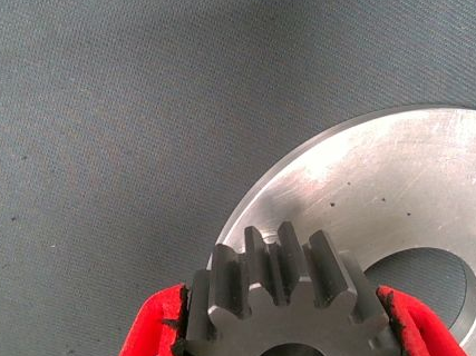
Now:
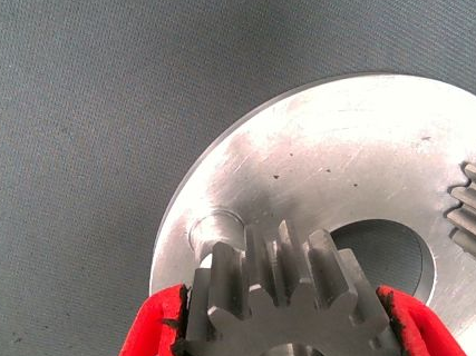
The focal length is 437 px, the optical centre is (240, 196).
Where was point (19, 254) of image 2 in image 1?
[77, 270]
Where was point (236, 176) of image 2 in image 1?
[294, 202]
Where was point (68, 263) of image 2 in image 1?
[124, 280]
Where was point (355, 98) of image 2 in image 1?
[414, 130]
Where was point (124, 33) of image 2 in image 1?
[193, 62]
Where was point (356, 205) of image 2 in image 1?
[407, 233]
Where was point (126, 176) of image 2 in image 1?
[185, 198]
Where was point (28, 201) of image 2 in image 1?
[90, 220]
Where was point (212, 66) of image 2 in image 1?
[275, 95]
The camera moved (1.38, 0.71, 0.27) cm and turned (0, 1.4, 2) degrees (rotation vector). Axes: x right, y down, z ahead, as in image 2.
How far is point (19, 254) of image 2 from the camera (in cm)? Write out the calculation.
In image 1: (77, 270)
Lens distortion: small
Corrected for the turn = (77, 270) rotated by (0, -1.4, -2) degrees = (67, 277)
Parallax in x = 67 - 19 = 48 px
Pixels from centre = 67 - 240 = -173 px
Depth = (focal length · move right - pixels from centre · move ahead) / parallax = (437 · 1.38 - (-173) · 0.27) / 48 = (603.06 - (-46.71)) / 48 = 649.77 / 48 = 13.5 cm
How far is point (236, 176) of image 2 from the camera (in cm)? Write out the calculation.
In image 1: (294, 202)
Lens distortion: small
Corrected for the turn = (294, 202) rotated by (0, -1.4, -2) degrees = (283, 200)
Parallax in x = 283 - 236 = 47 px
Pixels from centre = 283 - 240 = 43 px
Depth = (focal length · move right - pixels from centre · move ahead) / parallax = (437 · 1.38 - 43 · 0.27) / 47 = (603.06 - 11.61) / 47 = 591.45 / 47 = 12.6 cm
